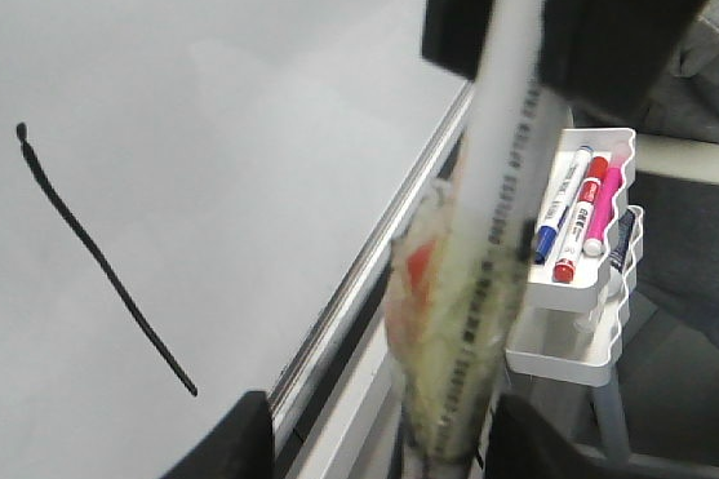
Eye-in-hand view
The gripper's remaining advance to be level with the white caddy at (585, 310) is 30.2 cm.
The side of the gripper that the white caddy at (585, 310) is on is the right.
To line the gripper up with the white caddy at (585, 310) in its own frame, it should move 14.6 cm to the right and 11.9 cm down.
